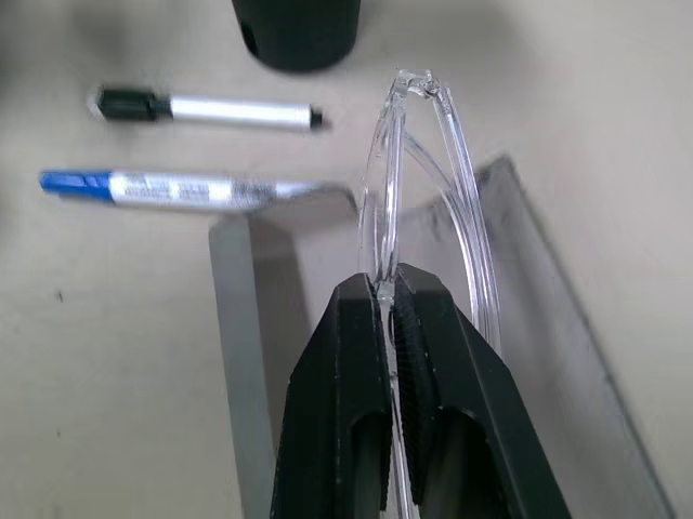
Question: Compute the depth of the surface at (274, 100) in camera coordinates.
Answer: about 8.5 in

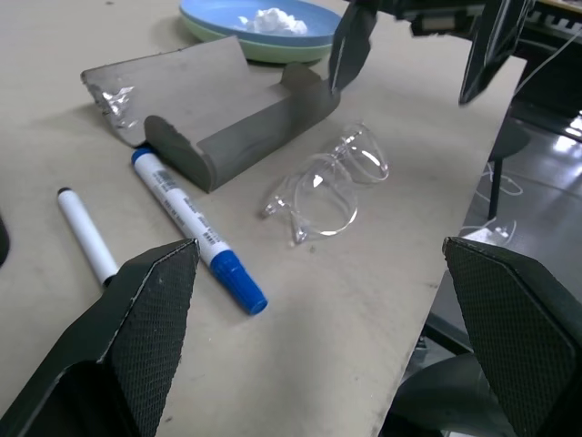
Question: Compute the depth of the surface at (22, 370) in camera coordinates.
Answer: about 3.8 in

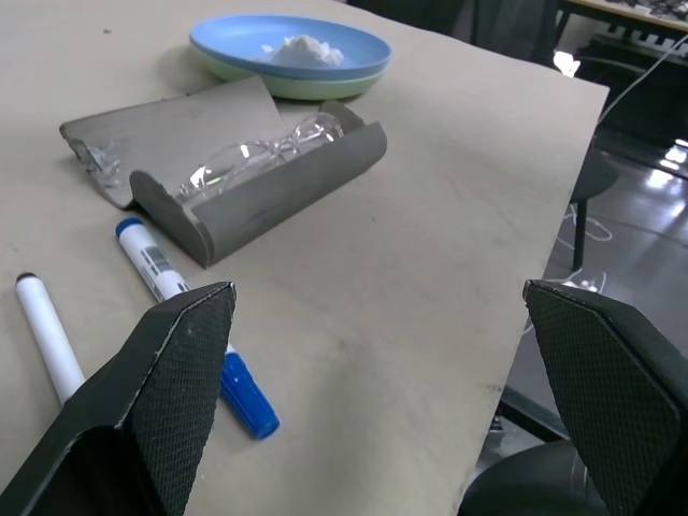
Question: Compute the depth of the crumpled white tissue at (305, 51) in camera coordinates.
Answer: about 12.0 in

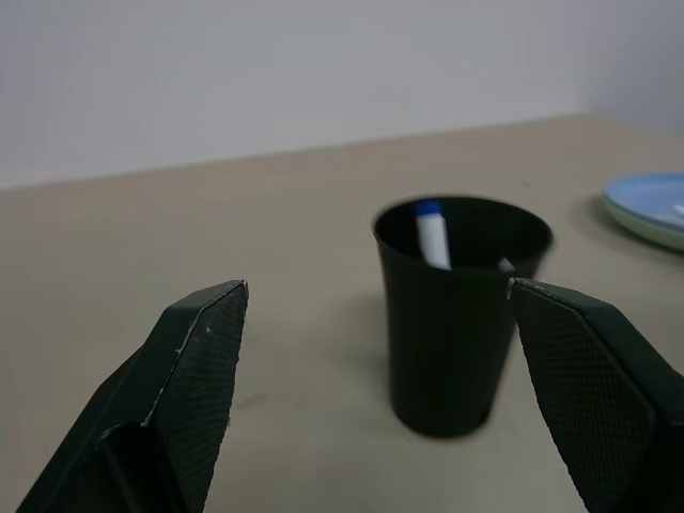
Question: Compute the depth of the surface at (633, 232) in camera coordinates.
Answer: about 15.7 in

